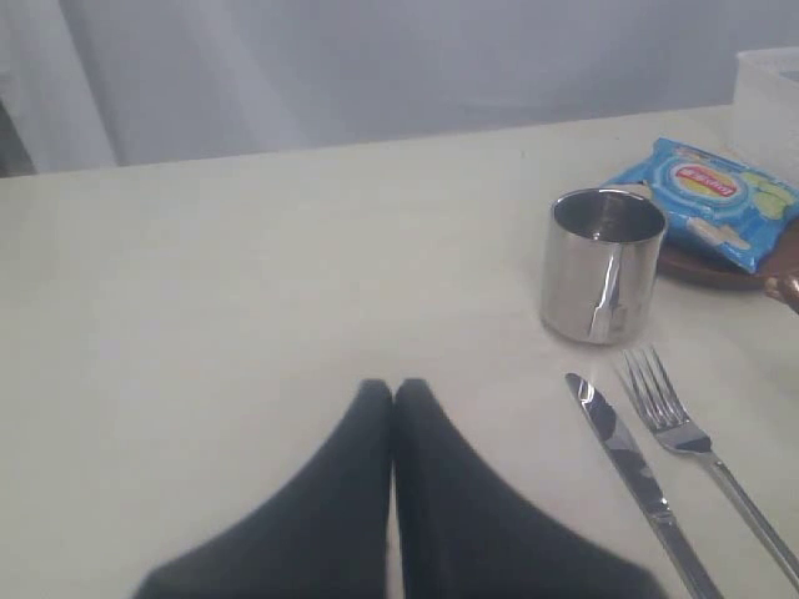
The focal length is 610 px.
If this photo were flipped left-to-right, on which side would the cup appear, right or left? left
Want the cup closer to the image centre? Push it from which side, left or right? right
